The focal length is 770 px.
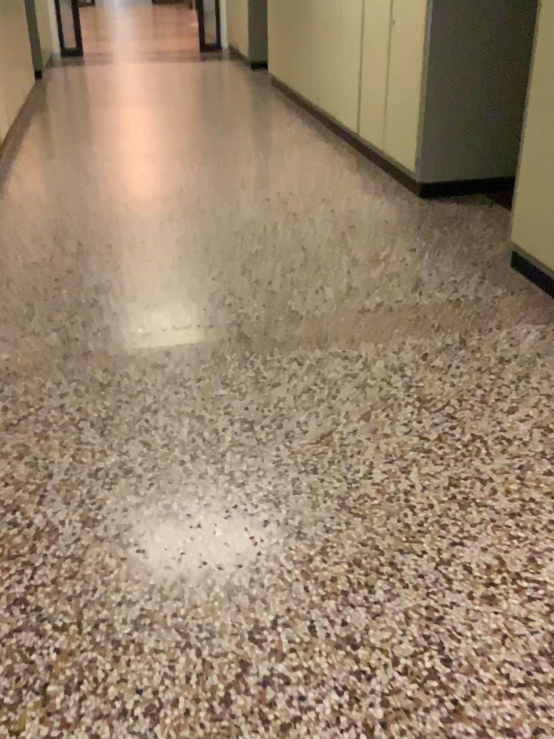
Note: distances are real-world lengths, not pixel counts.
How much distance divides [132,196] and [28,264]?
1.13m

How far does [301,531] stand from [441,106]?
3142 mm

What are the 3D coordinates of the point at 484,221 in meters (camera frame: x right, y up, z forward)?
(1.16, 0.83, 4.31)

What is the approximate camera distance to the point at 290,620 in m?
1.78

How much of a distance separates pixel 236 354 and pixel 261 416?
44 centimetres

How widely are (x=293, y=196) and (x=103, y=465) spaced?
109 inches

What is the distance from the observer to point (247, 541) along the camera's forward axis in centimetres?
202

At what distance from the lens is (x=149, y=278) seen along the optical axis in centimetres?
358

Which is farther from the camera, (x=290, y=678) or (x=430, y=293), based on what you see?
(x=430, y=293)

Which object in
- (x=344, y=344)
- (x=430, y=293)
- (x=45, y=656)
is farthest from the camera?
(x=430, y=293)

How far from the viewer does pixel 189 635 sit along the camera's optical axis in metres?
1.75

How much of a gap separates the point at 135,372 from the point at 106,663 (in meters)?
1.29

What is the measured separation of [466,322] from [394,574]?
1.49 m

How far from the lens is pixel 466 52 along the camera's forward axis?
14.0ft

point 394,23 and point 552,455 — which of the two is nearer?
point 552,455

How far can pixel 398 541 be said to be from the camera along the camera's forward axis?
2.01 metres

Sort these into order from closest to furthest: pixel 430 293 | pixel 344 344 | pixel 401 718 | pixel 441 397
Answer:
pixel 401 718 < pixel 441 397 < pixel 344 344 < pixel 430 293

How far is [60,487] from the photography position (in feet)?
7.23

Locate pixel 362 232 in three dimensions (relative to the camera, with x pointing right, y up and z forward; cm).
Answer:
(46, 74, 413)

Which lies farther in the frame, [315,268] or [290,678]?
[315,268]

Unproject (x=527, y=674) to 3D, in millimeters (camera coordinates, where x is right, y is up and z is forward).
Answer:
(522, -636, 1655)

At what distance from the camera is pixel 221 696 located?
5.27ft

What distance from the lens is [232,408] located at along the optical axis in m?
2.59
